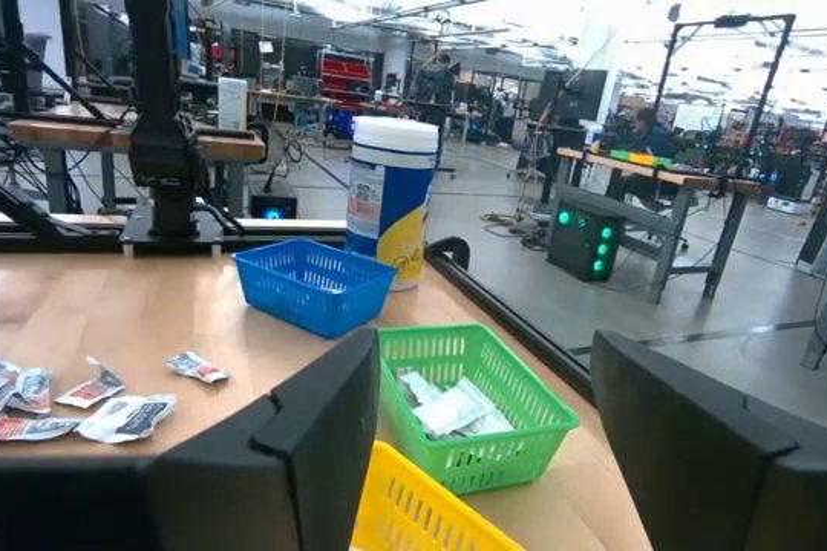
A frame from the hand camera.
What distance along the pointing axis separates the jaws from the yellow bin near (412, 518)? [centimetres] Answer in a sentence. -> The remaining forward travel before the fingers are even with the yellow bin near (412, 518) is 10.7 centimetres.
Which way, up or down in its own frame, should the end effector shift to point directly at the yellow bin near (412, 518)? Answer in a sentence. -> In the gripper's own frame, pointing straight at the yellow bin near (412, 518) requires the gripper to move down.
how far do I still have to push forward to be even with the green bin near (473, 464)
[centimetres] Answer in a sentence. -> The fingertips would draw level with the green bin near (473, 464) after a forward move of 17.4 centimetres.
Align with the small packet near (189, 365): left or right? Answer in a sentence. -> Measured against the claw, the small packet near (189, 365) lies left.
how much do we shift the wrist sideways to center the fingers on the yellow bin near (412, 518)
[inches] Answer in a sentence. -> With respect to the gripper tips, the lateral displacement of the yellow bin near (412, 518) is 0.9 inches left.
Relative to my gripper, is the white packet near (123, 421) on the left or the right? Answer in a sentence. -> Measured against the claw, the white packet near (123, 421) lies left.
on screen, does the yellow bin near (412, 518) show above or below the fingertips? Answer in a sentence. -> The yellow bin near (412, 518) appears below the fingertips in the photo.
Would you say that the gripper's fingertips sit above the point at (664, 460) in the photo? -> Yes.
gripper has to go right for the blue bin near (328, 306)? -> No
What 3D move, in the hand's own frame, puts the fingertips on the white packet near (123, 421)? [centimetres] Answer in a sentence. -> The TCP reaches the white packet near (123, 421) after a tool-frame translation of 23.6 centimetres left, 16.8 centimetres down and 20.2 centimetres forward.
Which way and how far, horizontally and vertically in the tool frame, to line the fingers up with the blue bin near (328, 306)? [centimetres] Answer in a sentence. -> The sideways and vertical offset from the gripper's axis to the blue bin near (328, 306) is 11.9 centimetres left and 15.2 centimetres down.
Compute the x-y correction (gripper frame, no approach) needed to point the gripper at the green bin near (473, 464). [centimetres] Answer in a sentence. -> The sideways and vertical offset from the gripper's axis to the green bin near (473, 464) is 1.6 centimetres right and 18.1 centimetres down.
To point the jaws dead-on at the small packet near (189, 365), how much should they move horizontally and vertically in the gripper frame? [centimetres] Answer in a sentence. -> The in-plane displacement from the gripper axis to the small packet near (189, 365) amounts to 23.0 centimetres left and 17.4 centimetres down.
